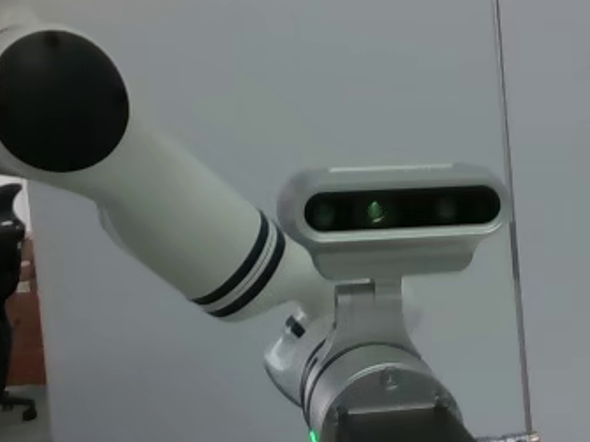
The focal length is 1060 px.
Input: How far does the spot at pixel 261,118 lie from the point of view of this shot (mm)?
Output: Around 845 mm
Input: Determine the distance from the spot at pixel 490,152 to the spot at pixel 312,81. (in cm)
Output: Around 15.0 cm
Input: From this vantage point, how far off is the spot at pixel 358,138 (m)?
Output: Around 0.838 m
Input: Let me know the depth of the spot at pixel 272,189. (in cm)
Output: Around 84.7 cm
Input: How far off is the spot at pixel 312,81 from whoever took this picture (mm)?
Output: Around 840 mm
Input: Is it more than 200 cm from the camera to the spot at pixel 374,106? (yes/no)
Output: No
